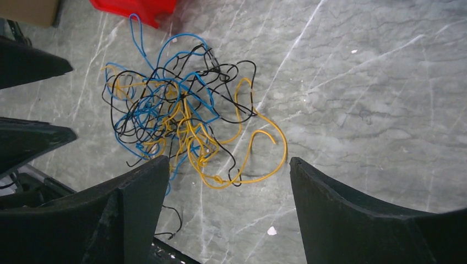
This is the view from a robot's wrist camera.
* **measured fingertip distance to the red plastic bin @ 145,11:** 0.20 m
